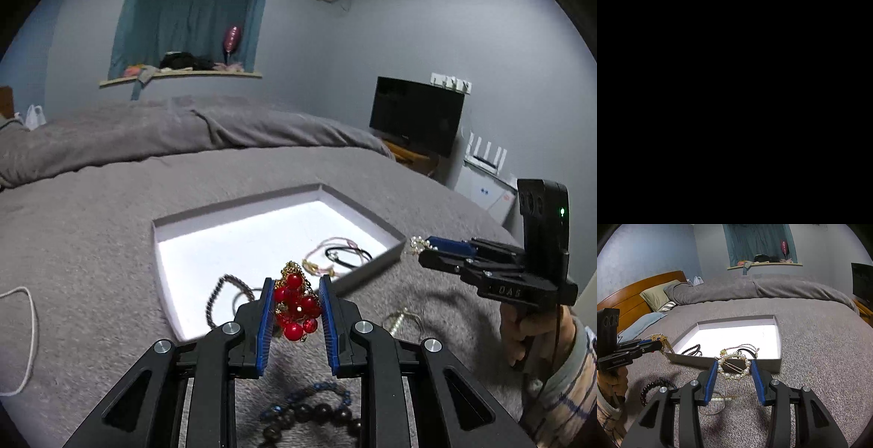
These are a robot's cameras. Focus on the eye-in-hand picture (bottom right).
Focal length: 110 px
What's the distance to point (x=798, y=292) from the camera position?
About 549 mm
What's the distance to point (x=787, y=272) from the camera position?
About 1693 mm
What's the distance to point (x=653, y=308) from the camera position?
About 1017 mm
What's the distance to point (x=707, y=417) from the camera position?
About 124 mm
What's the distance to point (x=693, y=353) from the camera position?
About 274 mm
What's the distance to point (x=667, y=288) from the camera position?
About 1068 mm
